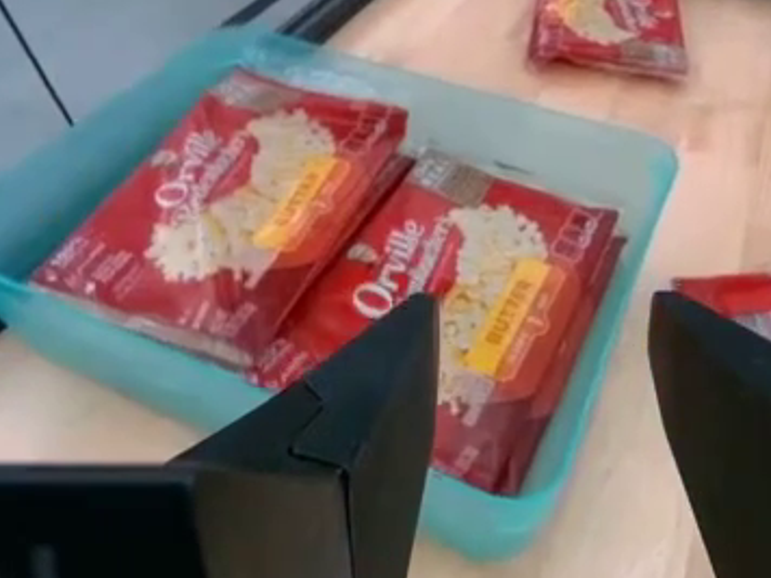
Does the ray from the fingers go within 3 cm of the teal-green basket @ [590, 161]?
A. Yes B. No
B
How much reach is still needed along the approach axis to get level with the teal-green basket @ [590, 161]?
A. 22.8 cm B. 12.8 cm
A
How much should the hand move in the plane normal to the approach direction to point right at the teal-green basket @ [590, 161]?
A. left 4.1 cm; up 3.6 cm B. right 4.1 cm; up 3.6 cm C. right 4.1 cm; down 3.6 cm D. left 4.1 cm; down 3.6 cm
C
